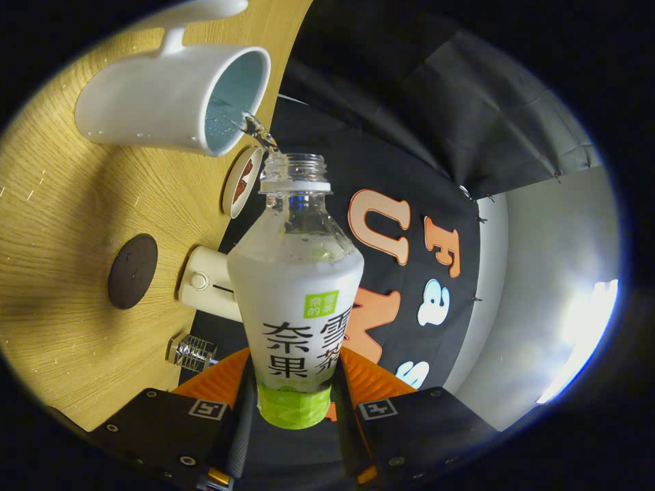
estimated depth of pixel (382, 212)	90 cm
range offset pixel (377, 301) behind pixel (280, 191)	71 cm
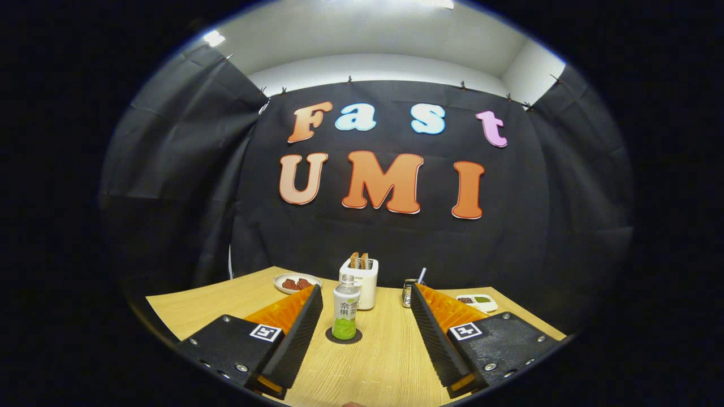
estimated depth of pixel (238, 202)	100 cm
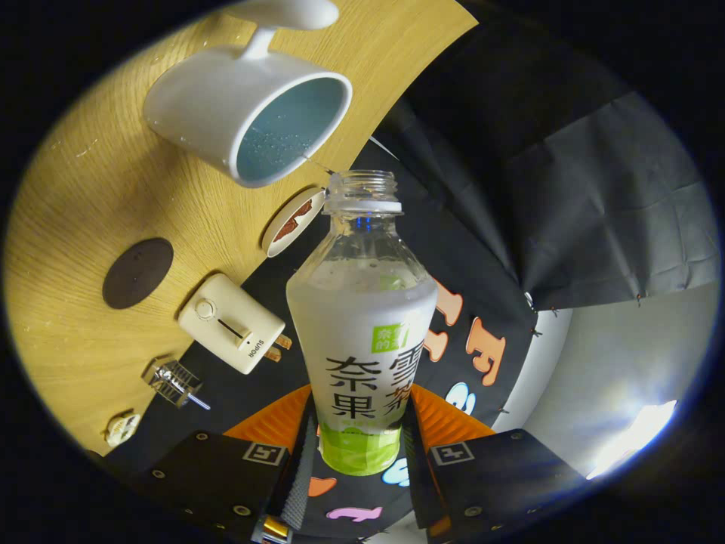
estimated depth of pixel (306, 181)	39 cm
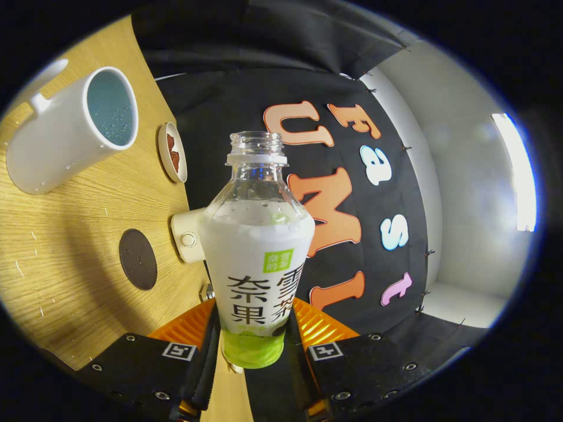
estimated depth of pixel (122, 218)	17 cm
